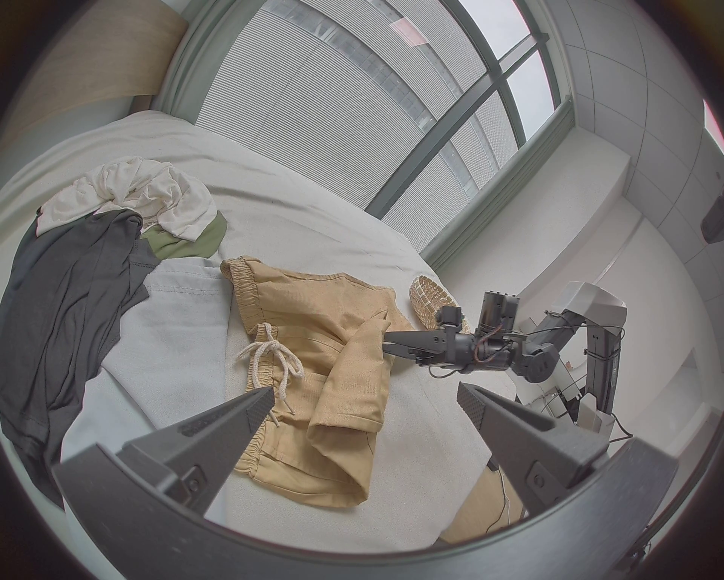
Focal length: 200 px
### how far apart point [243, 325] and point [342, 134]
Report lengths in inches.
51.7 inches

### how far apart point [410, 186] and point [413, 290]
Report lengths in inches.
44.9 inches

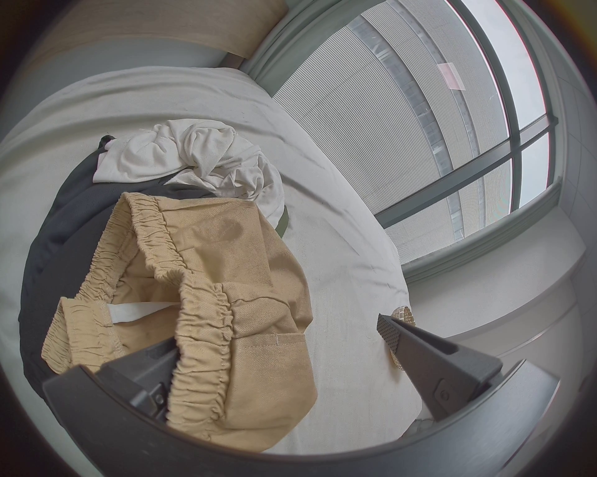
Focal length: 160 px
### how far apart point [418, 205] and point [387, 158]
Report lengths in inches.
19.1 inches

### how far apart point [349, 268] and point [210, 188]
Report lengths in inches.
17.4 inches

